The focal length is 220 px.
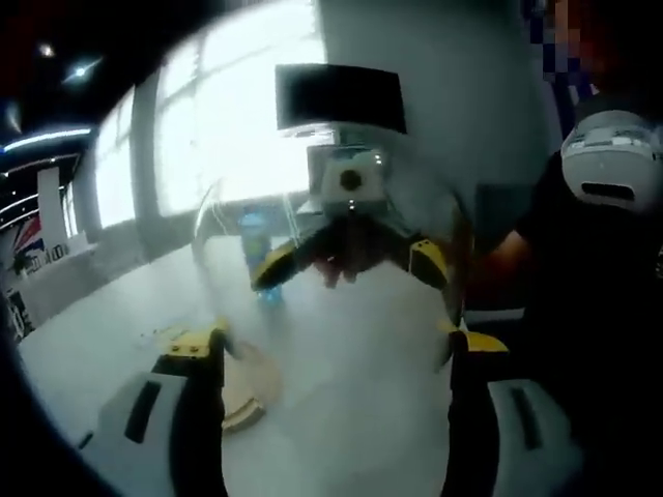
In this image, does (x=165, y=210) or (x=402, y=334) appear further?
(x=165, y=210)

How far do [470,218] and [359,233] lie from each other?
1.151m

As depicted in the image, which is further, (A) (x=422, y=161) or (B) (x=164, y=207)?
(B) (x=164, y=207)

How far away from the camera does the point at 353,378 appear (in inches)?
9.93

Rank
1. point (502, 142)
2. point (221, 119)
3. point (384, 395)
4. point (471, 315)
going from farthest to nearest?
point (221, 119), point (502, 142), point (471, 315), point (384, 395)

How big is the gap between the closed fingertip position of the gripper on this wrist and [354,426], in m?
0.164

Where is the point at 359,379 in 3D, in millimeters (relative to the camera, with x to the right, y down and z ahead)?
(30, 183, 248)

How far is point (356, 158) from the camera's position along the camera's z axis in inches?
9.74

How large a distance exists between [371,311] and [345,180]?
0.877ft

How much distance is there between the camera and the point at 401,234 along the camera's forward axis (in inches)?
8.57

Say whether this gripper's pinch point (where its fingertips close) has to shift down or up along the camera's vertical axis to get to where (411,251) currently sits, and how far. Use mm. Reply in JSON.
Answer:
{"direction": "up", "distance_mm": 41}

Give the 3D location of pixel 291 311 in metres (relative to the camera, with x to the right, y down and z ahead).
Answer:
(-0.094, 0.145, 0.433)

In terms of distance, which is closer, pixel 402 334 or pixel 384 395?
pixel 384 395

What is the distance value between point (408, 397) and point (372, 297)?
0.258 metres

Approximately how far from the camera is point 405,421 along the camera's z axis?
0.172 m

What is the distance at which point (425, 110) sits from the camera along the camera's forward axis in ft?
3.273

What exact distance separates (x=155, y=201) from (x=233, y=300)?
78.29 inches

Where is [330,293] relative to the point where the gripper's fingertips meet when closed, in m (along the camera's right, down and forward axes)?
(-0.011, 0.069, 0.371)

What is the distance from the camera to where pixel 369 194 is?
25.1cm

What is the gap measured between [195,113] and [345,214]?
73.01 inches

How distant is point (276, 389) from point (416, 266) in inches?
9.25

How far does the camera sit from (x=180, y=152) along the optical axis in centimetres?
141.3

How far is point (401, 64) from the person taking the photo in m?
0.942

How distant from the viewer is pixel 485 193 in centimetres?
103.0

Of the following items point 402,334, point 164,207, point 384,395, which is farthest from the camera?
point 164,207

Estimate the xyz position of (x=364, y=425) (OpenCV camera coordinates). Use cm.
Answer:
(3.0, 20.3, 17.8)

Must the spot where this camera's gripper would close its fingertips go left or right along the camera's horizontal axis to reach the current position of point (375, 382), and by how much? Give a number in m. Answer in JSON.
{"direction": "right", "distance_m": 0.053}
